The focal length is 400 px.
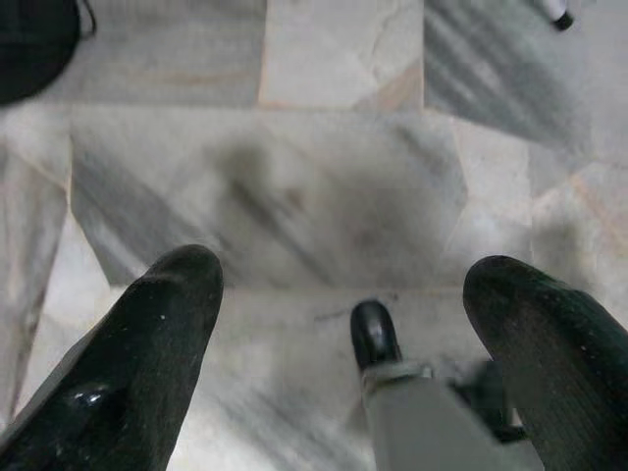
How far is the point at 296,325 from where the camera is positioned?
0.654m

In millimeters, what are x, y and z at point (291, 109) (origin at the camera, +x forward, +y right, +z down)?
(710, -48, -226)

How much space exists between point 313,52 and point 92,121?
1.341 feet

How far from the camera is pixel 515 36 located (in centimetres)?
76.1

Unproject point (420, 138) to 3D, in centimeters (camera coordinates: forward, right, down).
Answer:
(71.6, 18.2, -17.5)

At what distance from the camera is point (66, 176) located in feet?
2.210

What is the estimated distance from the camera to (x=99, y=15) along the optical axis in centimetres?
71.9

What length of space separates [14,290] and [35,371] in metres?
0.135

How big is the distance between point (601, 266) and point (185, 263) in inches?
32.11

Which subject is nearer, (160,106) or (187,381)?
(187,381)

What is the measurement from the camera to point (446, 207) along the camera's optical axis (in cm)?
70.0

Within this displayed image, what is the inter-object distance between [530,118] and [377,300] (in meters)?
0.445

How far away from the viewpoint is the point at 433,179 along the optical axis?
0.706m

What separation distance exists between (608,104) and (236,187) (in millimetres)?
712

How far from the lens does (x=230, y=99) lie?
70.6cm

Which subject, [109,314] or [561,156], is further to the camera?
[561,156]

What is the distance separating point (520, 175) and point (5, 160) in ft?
2.942

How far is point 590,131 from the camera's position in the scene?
0.742 meters

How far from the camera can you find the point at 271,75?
718 mm

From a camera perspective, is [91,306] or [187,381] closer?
[187,381]

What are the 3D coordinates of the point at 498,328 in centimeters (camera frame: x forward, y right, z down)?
(8.7, 3.9, 2.0)
